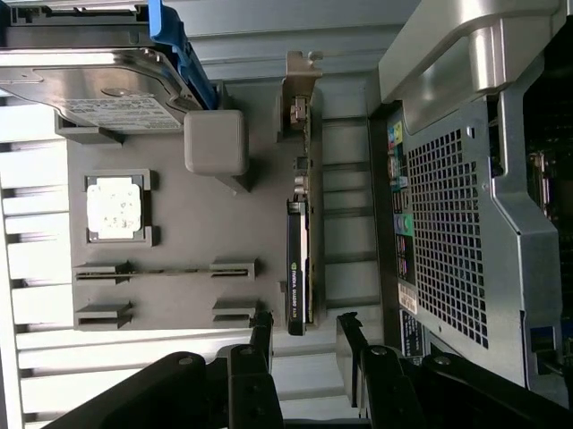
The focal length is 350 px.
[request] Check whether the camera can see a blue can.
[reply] no
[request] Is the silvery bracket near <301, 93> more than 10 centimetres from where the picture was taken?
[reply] yes
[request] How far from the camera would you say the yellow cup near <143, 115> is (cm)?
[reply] yellow cup not visible
